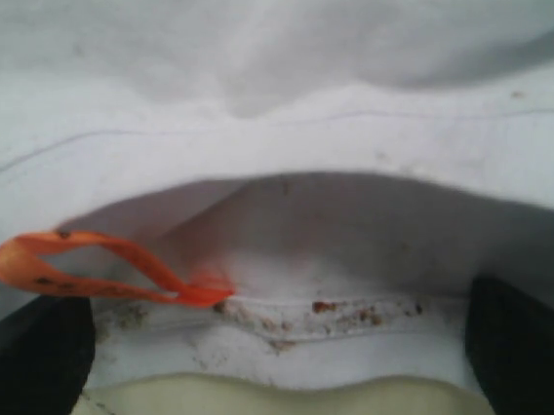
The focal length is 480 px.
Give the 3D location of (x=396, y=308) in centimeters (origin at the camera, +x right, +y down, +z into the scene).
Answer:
(2.9, 2.4, 11.8)

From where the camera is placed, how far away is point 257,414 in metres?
0.137

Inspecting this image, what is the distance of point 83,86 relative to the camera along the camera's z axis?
0.341 feet

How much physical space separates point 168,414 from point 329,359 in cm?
5.1

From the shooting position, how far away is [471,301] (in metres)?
0.119

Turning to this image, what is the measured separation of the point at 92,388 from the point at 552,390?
11.0 centimetres

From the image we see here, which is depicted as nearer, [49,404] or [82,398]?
[49,404]

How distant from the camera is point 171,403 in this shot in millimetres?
137

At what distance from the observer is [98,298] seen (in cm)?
11.9

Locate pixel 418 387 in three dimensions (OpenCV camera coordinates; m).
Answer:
(0.038, 0.048, 0.132)

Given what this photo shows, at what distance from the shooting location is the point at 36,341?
3.74 inches

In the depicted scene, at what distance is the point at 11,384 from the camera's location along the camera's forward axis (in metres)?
0.088

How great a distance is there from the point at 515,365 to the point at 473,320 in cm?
1.8

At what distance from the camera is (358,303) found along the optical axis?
4.60 inches

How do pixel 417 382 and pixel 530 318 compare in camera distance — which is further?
pixel 417 382

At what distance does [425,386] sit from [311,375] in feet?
0.110

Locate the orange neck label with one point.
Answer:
(83,266)
